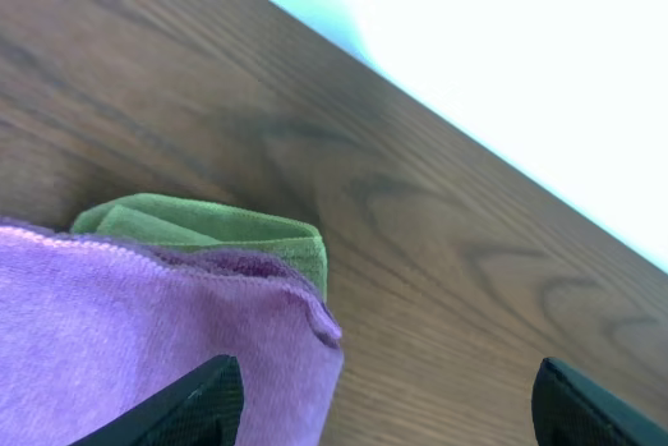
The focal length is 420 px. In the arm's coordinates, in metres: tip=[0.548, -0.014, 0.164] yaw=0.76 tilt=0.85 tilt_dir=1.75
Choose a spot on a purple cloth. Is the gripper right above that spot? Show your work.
Purple cloth: pixel (104, 315)
Where the gripper would land: (259, 352)
Offset right in the picture: about -0.058 m
Offset up in the picture: about 0.014 m
Picture right, in the arm's axes = (cos(yaw), sin(yaw)) = (cos(0.76), sin(0.76)) = (0.725, 0.689)
Picture up, in the arm's axes = (-sin(yaw), cos(yaw)) = (-0.689, 0.725)
Move = offset right * picture right + offset up * picture up = -0.058 * (0.725, 0.689) + 0.014 * (-0.689, 0.725) = (-0.052, -0.030) m
New position = tip + move = (0.548, -0.014) + (-0.052, -0.030) = (0.496, -0.044) m
Length of the move = sqrt((-0.052)^2 + (-0.030)^2) = 0.060 m
Lined up (within 0.02 m)? 0.060 >= 0.02, so no
